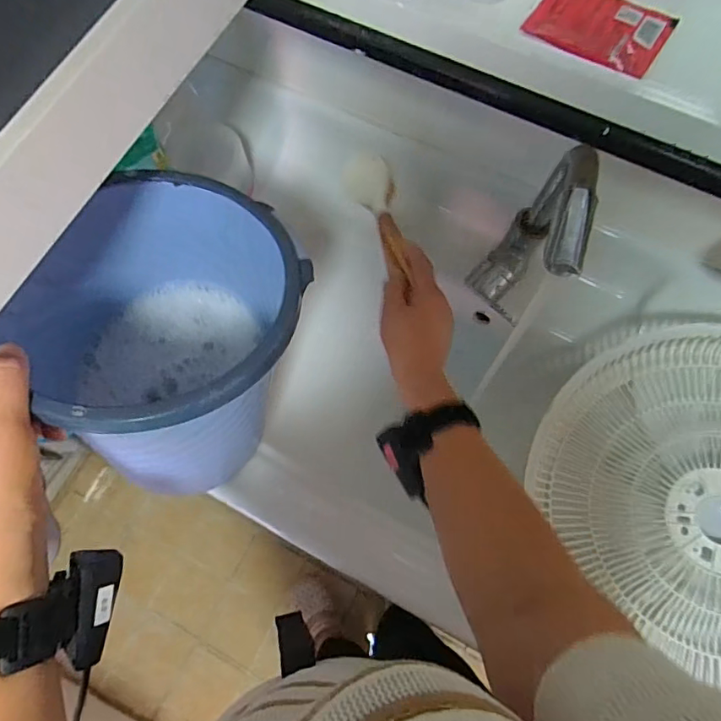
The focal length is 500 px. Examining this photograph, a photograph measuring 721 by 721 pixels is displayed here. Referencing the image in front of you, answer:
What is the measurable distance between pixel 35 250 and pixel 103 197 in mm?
149

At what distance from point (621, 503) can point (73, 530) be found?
52.86 inches

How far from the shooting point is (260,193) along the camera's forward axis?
66.1 cm

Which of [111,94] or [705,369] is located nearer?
[111,94]

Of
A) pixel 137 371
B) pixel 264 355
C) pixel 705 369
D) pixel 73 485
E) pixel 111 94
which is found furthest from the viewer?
pixel 73 485

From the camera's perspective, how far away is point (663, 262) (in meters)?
0.543

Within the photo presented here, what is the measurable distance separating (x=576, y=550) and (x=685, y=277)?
31.0 centimetres

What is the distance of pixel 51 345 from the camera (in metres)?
0.449

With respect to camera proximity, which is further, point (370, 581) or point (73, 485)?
point (73, 485)

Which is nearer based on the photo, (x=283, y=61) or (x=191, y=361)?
(x=191, y=361)

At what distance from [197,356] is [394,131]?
340 millimetres

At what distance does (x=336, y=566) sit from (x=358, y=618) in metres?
0.816

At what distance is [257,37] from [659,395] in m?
0.594

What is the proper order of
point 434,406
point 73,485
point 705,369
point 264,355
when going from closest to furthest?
1. point 264,355
2. point 434,406
3. point 705,369
4. point 73,485

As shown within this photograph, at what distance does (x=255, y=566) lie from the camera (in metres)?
1.266

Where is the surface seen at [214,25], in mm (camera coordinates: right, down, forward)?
(-94, -216, 325)

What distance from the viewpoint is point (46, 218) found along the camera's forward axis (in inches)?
11.25

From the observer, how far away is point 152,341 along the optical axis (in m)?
0.499

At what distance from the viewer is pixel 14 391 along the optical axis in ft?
0.968

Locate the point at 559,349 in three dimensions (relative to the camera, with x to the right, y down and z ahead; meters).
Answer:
(0.245, -0.014, 0.620)

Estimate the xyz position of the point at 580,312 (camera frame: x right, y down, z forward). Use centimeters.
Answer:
(26.3, -5.7, 60.3)

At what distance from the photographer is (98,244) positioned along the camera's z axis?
442 millimetres

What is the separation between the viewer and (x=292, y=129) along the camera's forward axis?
0.626m
